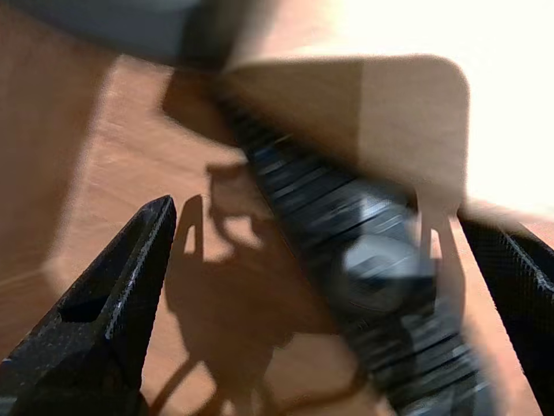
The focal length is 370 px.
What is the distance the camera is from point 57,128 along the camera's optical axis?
6.18 inches

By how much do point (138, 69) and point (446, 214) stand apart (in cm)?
15.3

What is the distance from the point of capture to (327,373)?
6.88 inches

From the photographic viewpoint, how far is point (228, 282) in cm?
17.7

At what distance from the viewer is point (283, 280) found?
0.173 meters

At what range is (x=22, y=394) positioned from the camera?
0.179 feet

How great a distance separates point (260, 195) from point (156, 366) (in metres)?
0.103

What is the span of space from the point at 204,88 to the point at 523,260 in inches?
5.52

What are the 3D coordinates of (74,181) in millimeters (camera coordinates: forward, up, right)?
(181, 13, -99)

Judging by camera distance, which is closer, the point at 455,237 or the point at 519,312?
the point at 519,312

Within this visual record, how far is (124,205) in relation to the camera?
0.181 metres

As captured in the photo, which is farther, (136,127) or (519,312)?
(136,127)

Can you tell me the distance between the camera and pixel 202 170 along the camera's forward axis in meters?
0.174

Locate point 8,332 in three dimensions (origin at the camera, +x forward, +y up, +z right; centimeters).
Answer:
(15.8, -5.4, -11.6)

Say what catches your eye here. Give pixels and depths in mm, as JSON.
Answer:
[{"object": "remote", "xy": [360, 253], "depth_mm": 145}]

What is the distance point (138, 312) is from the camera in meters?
0.078

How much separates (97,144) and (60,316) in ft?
0.435

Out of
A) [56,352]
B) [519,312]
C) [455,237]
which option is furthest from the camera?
[455,237]
